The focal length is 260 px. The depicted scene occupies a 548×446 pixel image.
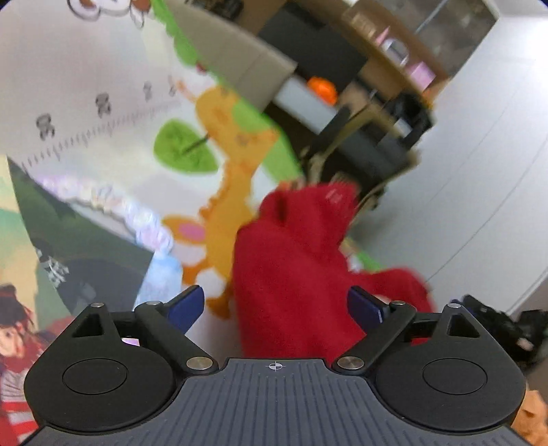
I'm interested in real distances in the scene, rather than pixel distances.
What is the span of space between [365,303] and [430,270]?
44.17 inches

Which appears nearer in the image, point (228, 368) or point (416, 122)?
point (228, 368)

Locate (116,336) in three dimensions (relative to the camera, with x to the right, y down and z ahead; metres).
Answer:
(-0.051, 0.035, 0.066)

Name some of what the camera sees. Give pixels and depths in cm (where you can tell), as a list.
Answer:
- red fleece garment (291, 274)
- cartoon-print play mat (103, 144): 27.7 cm

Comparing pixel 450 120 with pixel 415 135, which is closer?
pixel 415 135

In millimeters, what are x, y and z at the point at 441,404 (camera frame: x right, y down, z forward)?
(39, 42, 40)

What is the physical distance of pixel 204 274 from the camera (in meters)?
0.261

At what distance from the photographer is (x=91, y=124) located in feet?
0.843

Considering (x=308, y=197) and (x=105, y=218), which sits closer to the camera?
(x=105, y=218)

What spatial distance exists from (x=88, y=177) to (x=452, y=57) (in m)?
2.313

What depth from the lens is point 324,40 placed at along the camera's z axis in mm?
1366

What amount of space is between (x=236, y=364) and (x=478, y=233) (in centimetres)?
116.3

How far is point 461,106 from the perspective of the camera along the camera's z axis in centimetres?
118.7

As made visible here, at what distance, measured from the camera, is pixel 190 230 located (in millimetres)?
295

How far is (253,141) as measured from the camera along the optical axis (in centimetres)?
64.0

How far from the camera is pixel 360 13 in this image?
1.282 metres

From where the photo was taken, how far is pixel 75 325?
0.224 ft

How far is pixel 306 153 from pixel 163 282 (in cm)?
93.7
